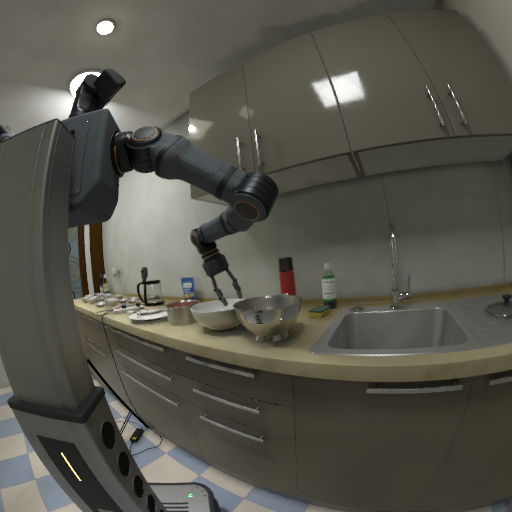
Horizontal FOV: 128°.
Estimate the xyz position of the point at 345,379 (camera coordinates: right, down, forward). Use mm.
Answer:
(220, 304, 480)

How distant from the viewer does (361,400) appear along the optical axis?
494mm

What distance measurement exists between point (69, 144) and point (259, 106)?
83.9 centimetres

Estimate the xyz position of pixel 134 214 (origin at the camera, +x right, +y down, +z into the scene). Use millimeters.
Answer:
(-1222, -417, 2067)

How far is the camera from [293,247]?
3.954 feet

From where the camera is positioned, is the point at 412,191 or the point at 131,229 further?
the point at 131,229

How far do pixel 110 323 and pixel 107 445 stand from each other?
112.1 centimetres

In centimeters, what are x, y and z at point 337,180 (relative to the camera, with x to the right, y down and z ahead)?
(40.3, -37.3, 104.6)

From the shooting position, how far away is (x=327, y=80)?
71.7 cm

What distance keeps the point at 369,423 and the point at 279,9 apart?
1814 millimetres

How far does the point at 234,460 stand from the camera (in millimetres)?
766

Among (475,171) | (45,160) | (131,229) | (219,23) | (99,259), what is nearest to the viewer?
(45,160)

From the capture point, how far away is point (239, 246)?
4.560 feet

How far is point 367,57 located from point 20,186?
116.1 cm

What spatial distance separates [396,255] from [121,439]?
0.92m

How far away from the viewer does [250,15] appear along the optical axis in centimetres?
75.0

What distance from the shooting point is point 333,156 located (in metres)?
0.76

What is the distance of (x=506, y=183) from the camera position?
1.887 ft

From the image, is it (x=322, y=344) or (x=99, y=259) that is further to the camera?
(x=99, y=259)

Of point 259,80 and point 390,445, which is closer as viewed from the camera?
point 390,445

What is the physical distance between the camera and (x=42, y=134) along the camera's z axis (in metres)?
0.23

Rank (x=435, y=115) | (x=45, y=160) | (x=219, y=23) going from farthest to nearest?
1. (x=219, y=23)
2. (x=435, y=115)
3. (x=45, y=160)

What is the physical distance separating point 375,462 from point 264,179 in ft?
2.95
